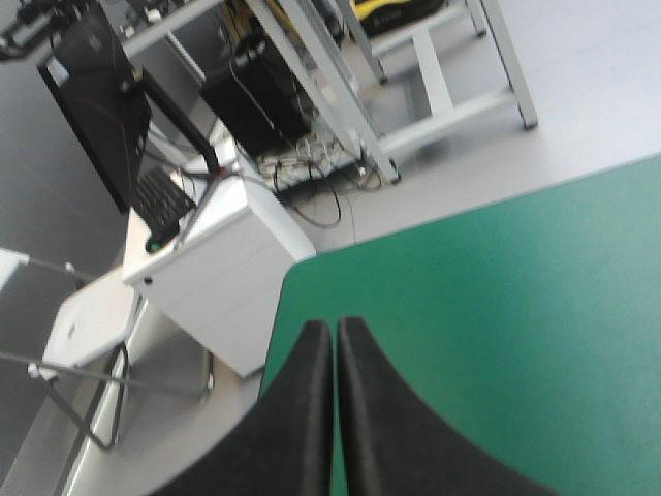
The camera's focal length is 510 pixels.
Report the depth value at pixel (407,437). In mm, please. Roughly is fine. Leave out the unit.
71
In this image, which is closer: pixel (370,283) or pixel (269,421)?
pixel (269,421)
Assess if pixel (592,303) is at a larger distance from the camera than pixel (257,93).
No
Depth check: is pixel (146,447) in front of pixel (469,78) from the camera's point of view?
Yes
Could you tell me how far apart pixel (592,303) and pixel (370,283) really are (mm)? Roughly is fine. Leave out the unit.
223
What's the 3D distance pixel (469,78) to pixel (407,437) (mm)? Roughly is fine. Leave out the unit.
2255
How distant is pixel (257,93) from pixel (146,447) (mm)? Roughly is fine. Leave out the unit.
1426
